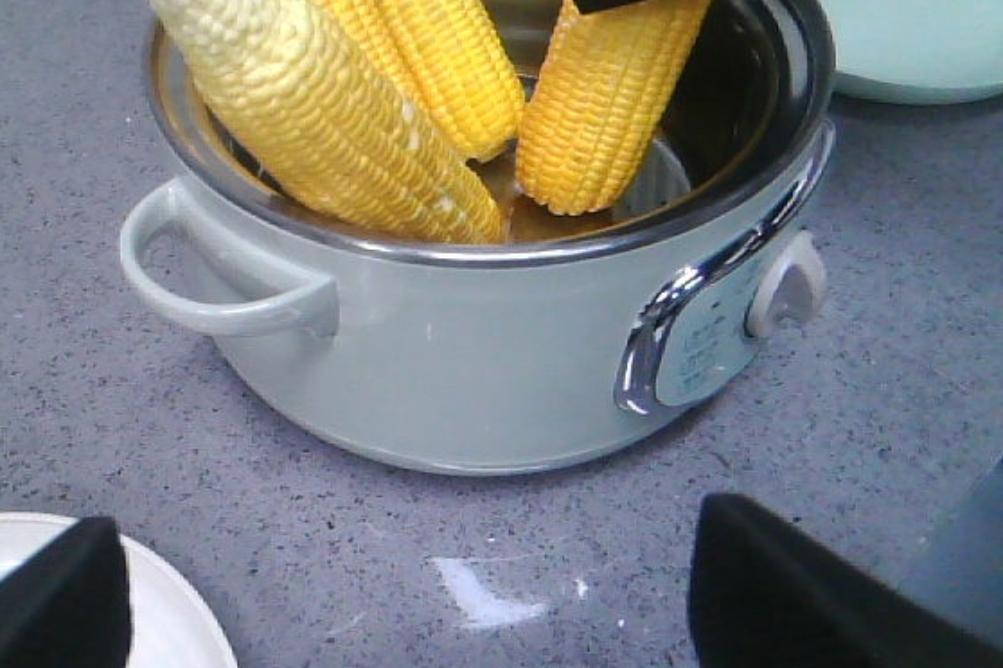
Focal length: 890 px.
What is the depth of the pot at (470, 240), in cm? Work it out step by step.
Actual size ≈ 20.5 cm
Endpoints: (123, 265), (799, 218)
Size in pixels = √((799 − 123)² + (265 − 218)²) = 678 px
Depth = focal length × actual size / size in pixels = 890 × 20.5 / 678 = 26.9 cm
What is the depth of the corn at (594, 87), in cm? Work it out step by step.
Actual size ≈ 5.0 cm
Endpoints: (542, 67), (662, 113)
Size in pixels = √((662 − 542)² + (113 − 67)²) = 129 px
Depth = focal length × actual size / size in pixels = 890 × 5.0 / 129 = 34.5 cm
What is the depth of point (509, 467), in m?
0.32
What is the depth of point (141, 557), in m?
0.31
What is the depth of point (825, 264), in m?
0.42
